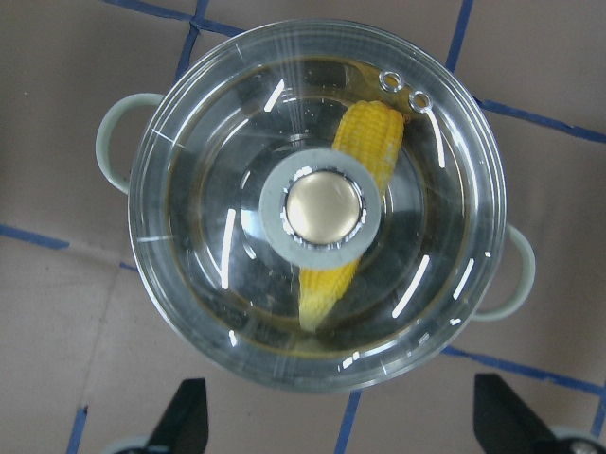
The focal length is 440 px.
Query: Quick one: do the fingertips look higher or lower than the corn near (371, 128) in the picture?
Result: lower
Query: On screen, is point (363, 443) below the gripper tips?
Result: yes
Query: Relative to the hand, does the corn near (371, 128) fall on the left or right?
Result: right
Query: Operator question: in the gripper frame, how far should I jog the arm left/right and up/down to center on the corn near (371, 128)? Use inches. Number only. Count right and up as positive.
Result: (1.4, 4.4)
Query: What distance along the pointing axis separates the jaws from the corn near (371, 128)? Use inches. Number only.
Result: 7.0
